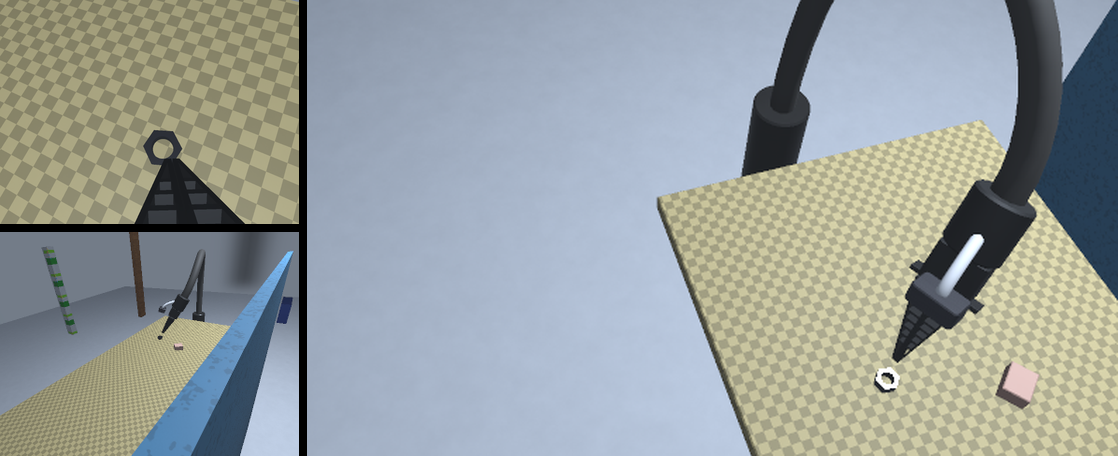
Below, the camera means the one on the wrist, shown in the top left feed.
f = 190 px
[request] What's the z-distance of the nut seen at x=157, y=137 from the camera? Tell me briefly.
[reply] Around 0.15m.
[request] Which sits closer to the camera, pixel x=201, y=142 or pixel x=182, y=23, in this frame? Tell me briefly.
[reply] The nearer one is pixel x=201, y=142.
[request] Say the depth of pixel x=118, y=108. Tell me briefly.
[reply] The depth is 0.17m.
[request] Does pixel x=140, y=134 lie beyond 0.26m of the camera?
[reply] no
